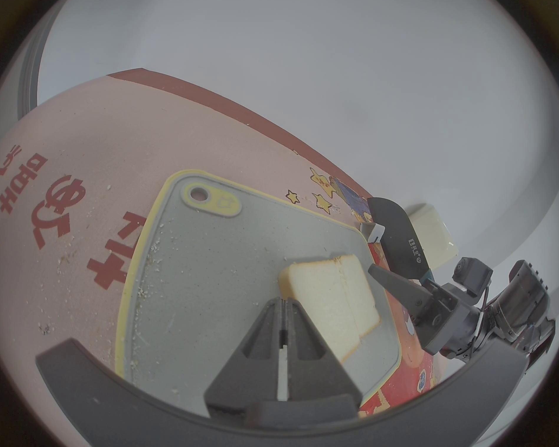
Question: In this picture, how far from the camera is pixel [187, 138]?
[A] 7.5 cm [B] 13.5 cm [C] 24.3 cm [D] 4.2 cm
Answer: [B]

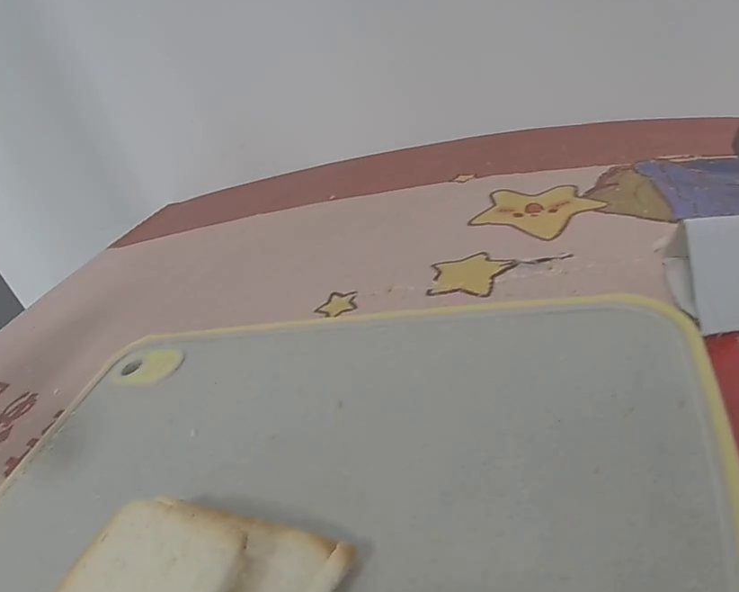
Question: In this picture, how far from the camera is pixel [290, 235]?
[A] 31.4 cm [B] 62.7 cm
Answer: [A]

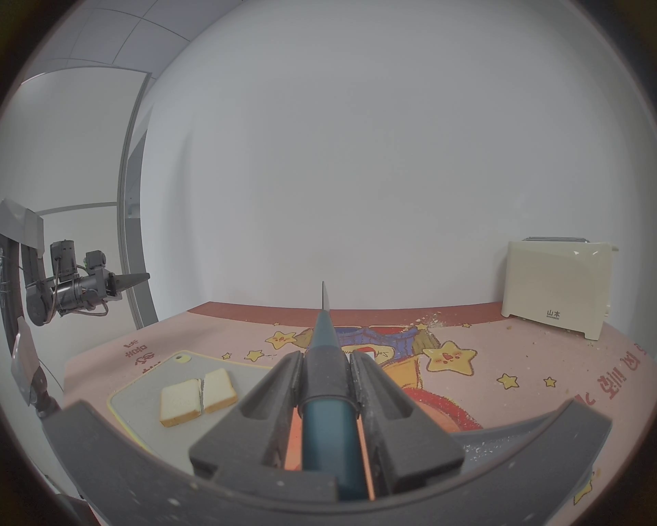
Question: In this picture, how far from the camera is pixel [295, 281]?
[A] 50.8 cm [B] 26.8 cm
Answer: [A]

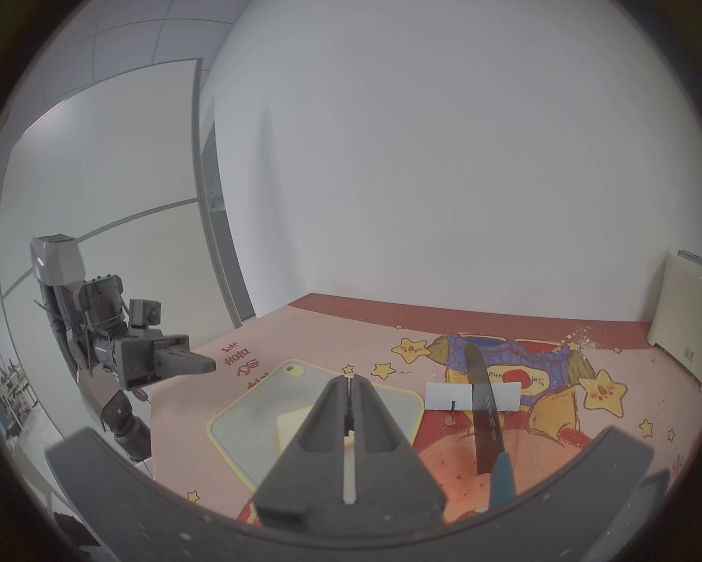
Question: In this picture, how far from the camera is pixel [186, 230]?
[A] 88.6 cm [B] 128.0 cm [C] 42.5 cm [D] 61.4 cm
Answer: [C]

